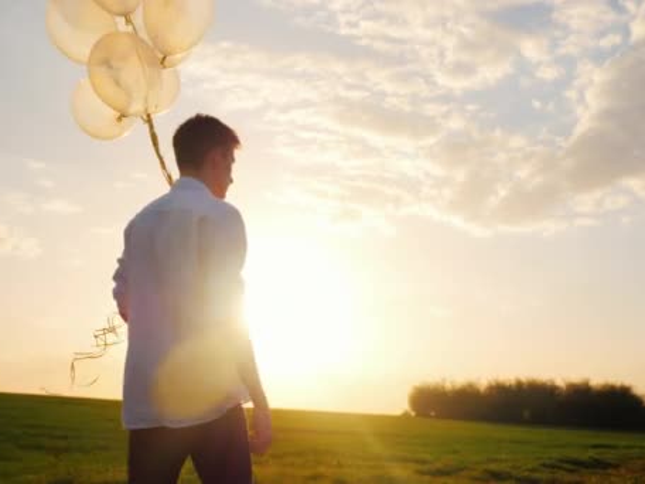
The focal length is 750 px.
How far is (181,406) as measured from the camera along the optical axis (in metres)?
3.60

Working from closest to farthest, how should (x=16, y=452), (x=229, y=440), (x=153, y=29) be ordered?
(x=229, y=440)
(x=153, y=29)
(x=16, y=452)

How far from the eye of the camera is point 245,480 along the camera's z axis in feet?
11.9

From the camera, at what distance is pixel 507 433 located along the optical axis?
42.1 metres

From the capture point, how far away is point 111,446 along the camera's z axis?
20.3m

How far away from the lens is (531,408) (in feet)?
204

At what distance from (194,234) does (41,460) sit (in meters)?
15.0

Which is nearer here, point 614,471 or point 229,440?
point 229,440

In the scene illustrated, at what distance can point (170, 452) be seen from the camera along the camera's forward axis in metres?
3.61

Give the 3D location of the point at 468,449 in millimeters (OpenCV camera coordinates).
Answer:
(5209, 7375, 26592)

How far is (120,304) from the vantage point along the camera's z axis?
13.2 ft

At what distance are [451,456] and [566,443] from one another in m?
13.5

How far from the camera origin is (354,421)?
46.7 metres

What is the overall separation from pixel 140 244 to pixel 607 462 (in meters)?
19.9

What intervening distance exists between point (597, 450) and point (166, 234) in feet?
84.7

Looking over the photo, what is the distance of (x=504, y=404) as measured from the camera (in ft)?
210

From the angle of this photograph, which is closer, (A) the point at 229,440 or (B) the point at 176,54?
(A) the point at 229,440

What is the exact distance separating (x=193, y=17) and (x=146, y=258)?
2.15 meters

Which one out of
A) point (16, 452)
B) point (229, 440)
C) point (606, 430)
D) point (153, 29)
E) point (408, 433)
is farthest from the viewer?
point (606, 430)

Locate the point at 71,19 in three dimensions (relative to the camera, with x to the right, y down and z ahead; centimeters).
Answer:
(-178, -158, 535)

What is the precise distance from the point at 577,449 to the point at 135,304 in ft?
90.3

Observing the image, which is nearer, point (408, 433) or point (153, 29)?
point (153, 29)

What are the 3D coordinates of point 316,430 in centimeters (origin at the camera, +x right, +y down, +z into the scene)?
(-28, 840, 3339)
